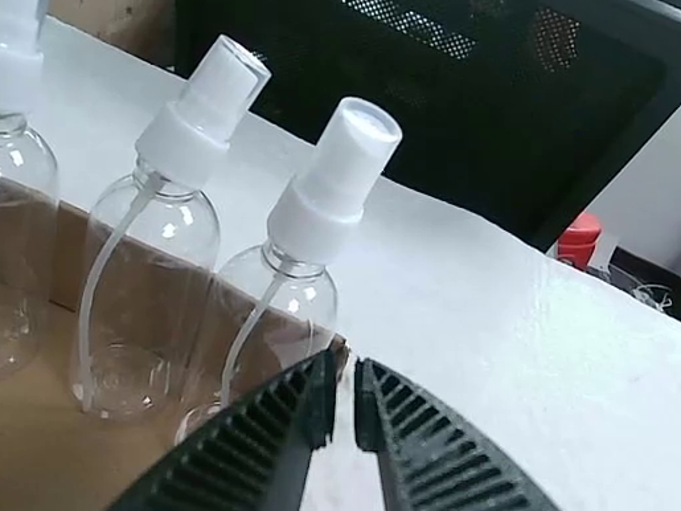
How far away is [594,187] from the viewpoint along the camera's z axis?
21.78 inches

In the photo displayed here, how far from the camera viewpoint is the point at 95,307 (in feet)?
0.73

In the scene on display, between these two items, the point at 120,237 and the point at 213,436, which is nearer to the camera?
the point at 213,436

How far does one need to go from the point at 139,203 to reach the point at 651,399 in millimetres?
346

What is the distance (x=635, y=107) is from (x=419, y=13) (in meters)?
0.20

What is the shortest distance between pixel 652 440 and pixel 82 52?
1.603 feet

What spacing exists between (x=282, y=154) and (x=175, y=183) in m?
0.28

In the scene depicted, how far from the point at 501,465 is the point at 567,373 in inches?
11.94

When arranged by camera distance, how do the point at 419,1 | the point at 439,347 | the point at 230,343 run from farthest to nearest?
the point at 419,1
the point at 439,347
the point at 230,343

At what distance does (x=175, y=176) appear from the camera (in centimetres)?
19.4

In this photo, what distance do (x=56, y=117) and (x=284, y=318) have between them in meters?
0.29

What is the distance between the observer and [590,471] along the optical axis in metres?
0.31

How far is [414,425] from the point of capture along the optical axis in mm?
112

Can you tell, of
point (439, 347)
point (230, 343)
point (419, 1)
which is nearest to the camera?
point (230, 343)

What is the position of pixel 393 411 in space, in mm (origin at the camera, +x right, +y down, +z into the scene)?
(10, 31, 117)

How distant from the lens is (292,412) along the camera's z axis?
4.69 inches

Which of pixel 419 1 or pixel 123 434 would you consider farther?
pixel 419 1

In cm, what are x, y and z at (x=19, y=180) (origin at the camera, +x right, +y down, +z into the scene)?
(-10.6, -2.5, 20.6)

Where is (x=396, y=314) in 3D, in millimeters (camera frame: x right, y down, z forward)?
(33, 35, 355)

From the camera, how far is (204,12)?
1.991 feet

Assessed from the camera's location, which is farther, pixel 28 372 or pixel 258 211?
pixel 258 211

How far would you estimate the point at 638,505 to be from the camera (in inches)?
12.08

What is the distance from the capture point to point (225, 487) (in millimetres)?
96
